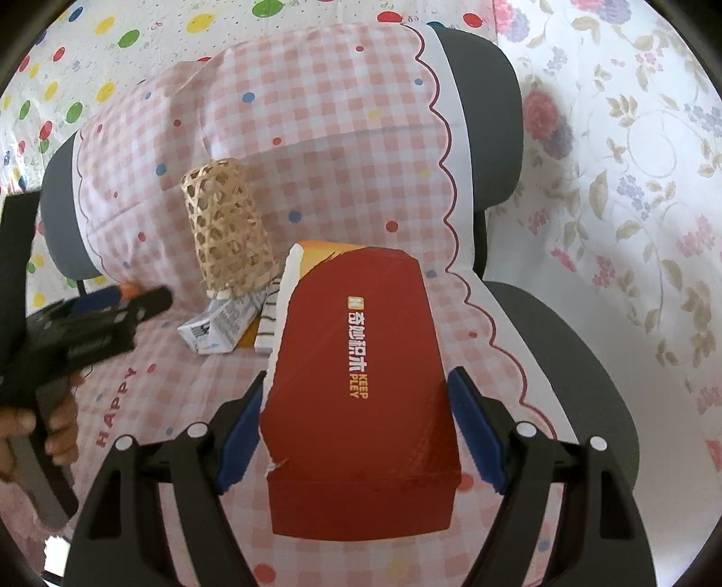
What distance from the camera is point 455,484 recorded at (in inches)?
3.36

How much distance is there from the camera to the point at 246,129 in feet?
0.803

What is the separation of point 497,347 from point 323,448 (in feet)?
0.694

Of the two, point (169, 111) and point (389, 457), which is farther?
point (169, 111)

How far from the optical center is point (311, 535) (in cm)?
7.4

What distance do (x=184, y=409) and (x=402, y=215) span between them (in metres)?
0.312

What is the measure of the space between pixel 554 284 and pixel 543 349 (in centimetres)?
33.5

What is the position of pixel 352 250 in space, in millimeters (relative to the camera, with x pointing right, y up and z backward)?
(-5, 31, -157)

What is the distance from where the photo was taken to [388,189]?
29.9cm

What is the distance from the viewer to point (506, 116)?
247 millimetres

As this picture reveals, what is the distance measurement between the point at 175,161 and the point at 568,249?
0.636 metres

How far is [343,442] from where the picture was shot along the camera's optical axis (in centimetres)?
9.1

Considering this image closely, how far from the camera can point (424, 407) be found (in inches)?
4.13

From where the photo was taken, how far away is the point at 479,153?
271 mm

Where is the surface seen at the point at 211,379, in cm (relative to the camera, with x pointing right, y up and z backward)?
(-13.9, -7.0, -22.7)

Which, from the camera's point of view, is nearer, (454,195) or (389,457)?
(389,457)

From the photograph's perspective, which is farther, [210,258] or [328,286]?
[210,258]

